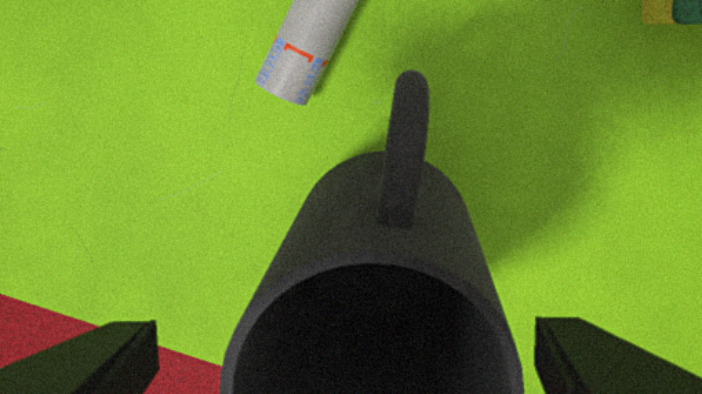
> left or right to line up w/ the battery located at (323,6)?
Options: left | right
left
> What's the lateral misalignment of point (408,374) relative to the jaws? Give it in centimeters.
right by 1.4 centimeters
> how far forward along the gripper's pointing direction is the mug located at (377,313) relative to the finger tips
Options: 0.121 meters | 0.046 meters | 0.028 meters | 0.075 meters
0.121 meters
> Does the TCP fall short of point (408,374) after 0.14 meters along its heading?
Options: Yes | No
No
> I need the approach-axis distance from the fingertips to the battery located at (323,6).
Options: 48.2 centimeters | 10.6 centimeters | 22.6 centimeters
10.6 centimeters
